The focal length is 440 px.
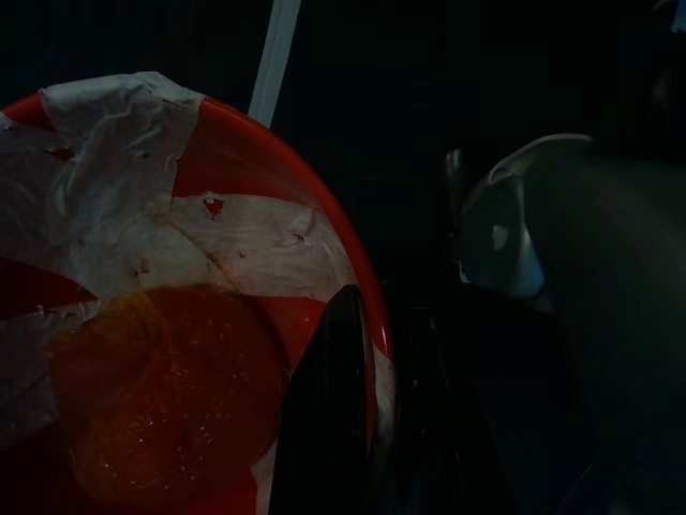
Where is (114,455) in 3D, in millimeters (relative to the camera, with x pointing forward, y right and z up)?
(123, -66, -57)

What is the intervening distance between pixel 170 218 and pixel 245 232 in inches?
0.92

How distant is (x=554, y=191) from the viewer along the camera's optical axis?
0.742ft

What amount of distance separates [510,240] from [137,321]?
221 mm

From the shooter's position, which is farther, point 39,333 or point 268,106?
point 268,106

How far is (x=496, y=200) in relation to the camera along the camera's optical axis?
304 millimetres

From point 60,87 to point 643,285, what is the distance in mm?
174

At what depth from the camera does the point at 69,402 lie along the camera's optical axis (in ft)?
0.429

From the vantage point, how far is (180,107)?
0.285 ft

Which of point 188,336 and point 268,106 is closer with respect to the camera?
point 188,336

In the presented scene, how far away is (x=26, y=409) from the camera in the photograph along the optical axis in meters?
0.132

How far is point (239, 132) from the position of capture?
0.084m

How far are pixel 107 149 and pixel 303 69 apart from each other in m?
0.577

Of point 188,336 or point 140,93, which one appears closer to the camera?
point 140,93

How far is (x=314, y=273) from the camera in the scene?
12.6 centimetres

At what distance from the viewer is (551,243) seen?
21.7 centimetres

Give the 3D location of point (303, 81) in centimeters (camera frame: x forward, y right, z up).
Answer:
(62.9, -6.4, 25.1)

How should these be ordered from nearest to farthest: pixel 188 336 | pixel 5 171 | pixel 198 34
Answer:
pixel 5 171 < pixel 188 336 < pixel 198 34

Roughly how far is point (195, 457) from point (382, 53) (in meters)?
0.620

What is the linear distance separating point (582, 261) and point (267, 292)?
5.25 inches

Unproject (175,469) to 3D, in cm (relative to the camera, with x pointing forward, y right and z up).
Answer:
(12.2, -4.9, -6.0)

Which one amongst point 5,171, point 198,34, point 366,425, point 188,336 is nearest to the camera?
point 366,425

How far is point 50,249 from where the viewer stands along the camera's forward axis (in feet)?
0.414
